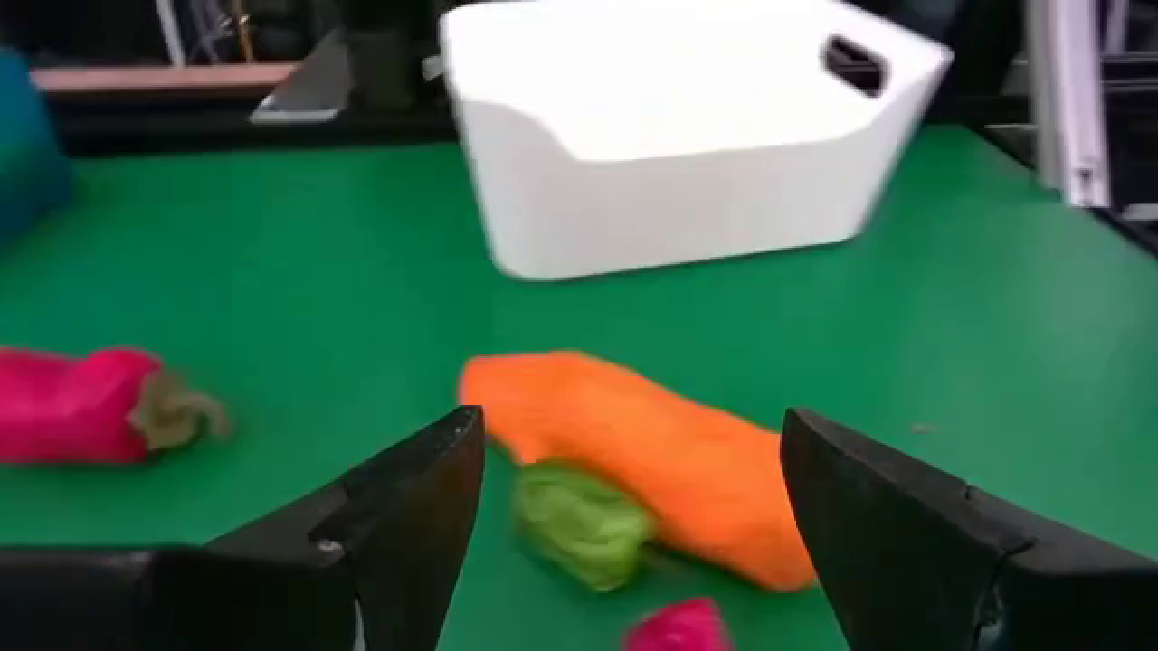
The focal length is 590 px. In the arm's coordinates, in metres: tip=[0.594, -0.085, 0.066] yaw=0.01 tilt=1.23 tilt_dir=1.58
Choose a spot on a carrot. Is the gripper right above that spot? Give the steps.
Carrot: pixel (576, 413)
Going straight down, the gripper lands at: (628, 577)
Error right in the image ≈ -0.013 m
Error up in the image ≈ 0.039 m
Image right, in the arm's axes = (cos(yaw), sin(yaw)) = (cos(0.01), sin(0.01)) = (1.000, 0.010)
Image up, in the arm's axes = (-sin(yaw), cos(yaw)) = (-0.010, 1.000)
Move = error right * image right + error up * image up = -0.013 * (1.000, 0.010) + 0.039 * (-0.010, 1.000) = (-0.013, 0.039) m
Goal = tip + move = (0.594, -0.085) + (-0.013, 0.039) = (0.581, -0.046) m
Length of the move = sqrt((-0.013)^2 + 0.039^2) = 0.041 m
Lined up (within 0.02 m)? 0.041 >= 0.02, so no
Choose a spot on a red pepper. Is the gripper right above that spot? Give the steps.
Red pepper: pixel (94, 409)
Going straight down, the gripper lands at: (628, 577)
Error right in the image ≈ -0.152 m
Error up in the image ≈ 0.042 m
Image right, in the arm's axes = (cos(yaw), sin(yaw)) = (cos(0.01), sin(0.01)) = (1.000, 0.010)
Image up, in the arm's axes = (-sin(yaw), cos(yaw)) = (-0.010, 1.000)
Move = error right * image right + error up * image up = -0.152 * (1.000, 0.010) + 0.042 * (-0.010, 1.000) = (-0.152, 0.040) m
Goal = tip + move = (0.594, -0.085) + (-0.152, 0.040) = (0.442, -0.045) m
Length of the move = sqrt((-0.152)^2 + 0.040^2) = 0.157 m
Lined up (within 0.02 m)? 0.157 >= 0.02, so no
